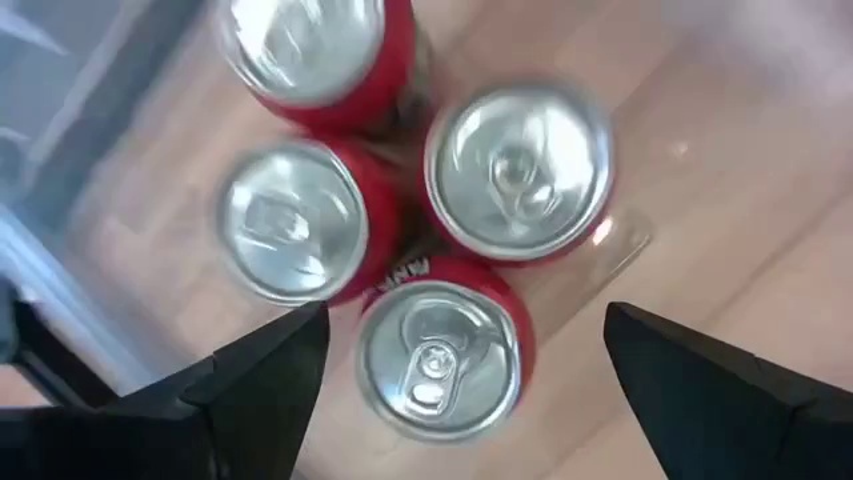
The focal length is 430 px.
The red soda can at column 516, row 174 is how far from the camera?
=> 126 millimeters or so.
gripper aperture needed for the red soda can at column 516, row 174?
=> Close to 57 millimeters.
